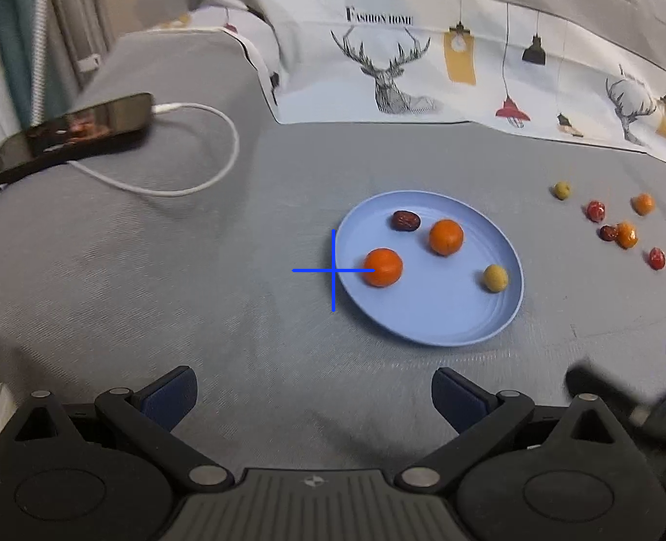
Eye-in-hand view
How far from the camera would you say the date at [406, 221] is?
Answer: 39.5 centimetres.
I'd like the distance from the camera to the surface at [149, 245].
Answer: 22.5 centimetres.
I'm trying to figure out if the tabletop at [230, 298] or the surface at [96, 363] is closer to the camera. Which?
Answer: The surface at [96, 363].
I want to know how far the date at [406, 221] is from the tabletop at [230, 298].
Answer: 21.4 centimetres.
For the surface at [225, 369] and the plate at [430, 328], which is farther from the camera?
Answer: The plate at [430, 328].
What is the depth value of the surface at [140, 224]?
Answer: 22.3 centimetres.
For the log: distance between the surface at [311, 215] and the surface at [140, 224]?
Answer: 21.8 centimetres.
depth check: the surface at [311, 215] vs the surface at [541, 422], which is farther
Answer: The surface at [311, 215].
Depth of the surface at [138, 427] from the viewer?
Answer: 7.1 centimetres.
